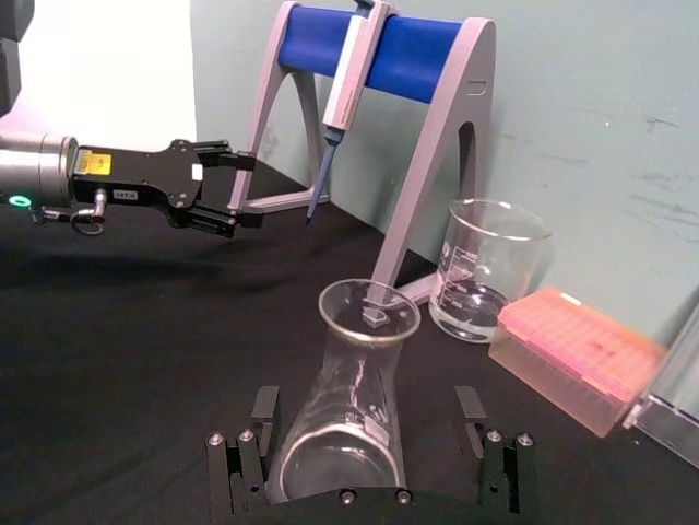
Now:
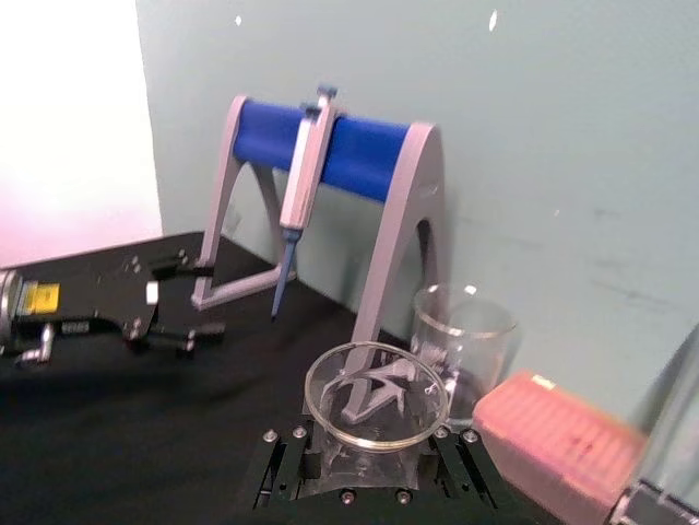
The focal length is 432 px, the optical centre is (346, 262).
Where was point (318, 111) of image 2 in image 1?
[370, 5]
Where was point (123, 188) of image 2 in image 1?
[162, 109]
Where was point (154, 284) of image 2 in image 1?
[199, 166]
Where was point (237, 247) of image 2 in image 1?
[272, 170]
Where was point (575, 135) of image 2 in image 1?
[638, 37]
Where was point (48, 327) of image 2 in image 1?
[101, 191]
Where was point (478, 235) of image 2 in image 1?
[520, 151]
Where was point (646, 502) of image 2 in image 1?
[659, 413]
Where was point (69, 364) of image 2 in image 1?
[112, 250]
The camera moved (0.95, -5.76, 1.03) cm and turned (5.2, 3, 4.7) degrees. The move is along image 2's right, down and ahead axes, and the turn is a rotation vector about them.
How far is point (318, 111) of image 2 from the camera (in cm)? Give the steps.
Same point in image 1: (370, 5)
Lens distortion: small
Corrected for the turn = (370, 5) rotated by (-5.2, -3, -4.7) degrees = (328, 55)
Shift in y = 55 - 111 = -56 px
Pixels from centre = 55 - 262 = -207 px
Depth = (focal length * move down - pixels from centre * move ahead) / shift = (432 * (-5.76) - (-207) * 1.03) / (-56) = (-2488.32 - (-213.21)) / (-56) = -2275.11 / (-56) = 40.6 cm
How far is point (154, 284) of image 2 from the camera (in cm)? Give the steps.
Same point in image 1: (199, 166)
Lens distortion: small
Corrected for the turn = (199, 166) rotated by (-5.2, -3, -4.7) degrees = (170, 218)
Shift in y = 218 - 284 = -66 px
Pixels from centre = 218 - 262 = -44 px
Depth = (focal length * move down - pixels from centre * move ahead) / shift = (432 * (-5.76) - (-44) * 1.03) / (-66) = (-2488.32 - (-45.32)) / (-66) = -2443 / (-66) = 37.0 cm
